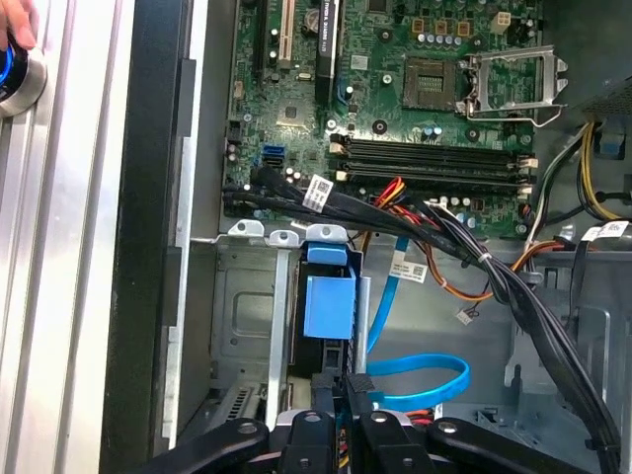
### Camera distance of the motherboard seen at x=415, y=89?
Roughly 31.1cm from the viewpoint.

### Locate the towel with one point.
I can't spot any towel.

